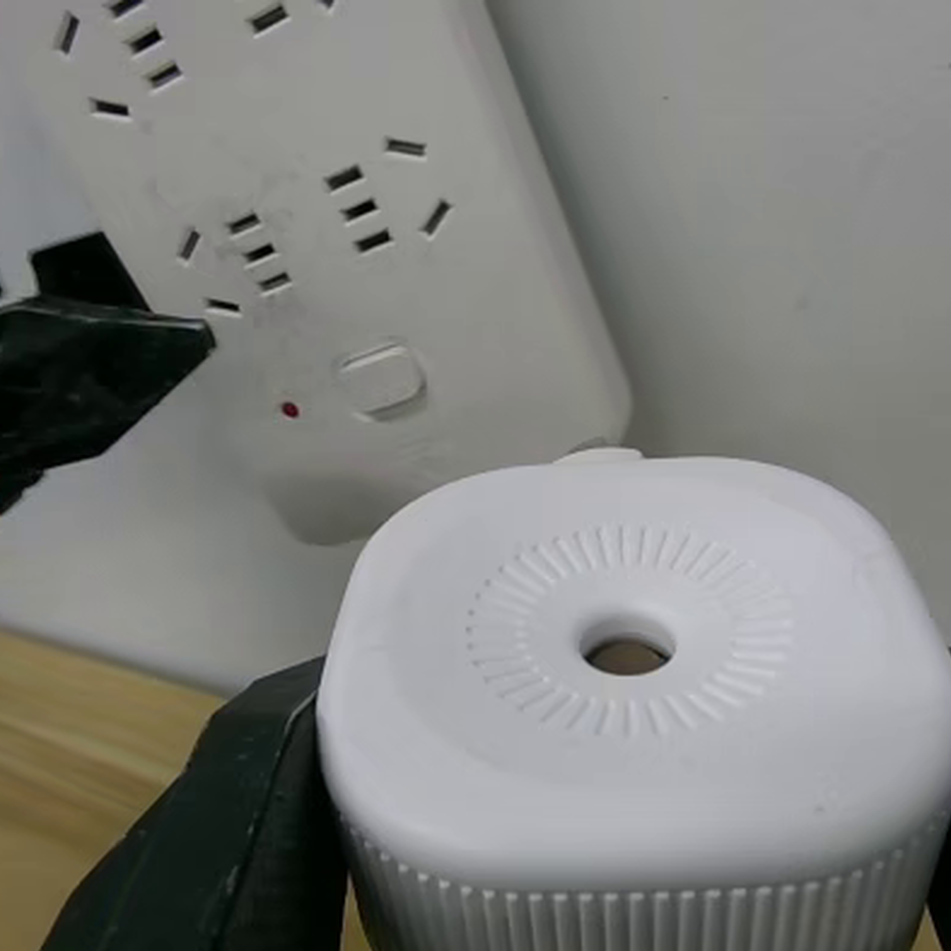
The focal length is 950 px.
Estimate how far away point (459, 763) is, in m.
0.072
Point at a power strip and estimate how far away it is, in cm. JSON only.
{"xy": [314, 174], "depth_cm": 17.7}
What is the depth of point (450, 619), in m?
0.086
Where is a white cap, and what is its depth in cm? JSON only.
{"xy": [643, 891], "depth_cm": 6.6}
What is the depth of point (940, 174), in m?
0.169
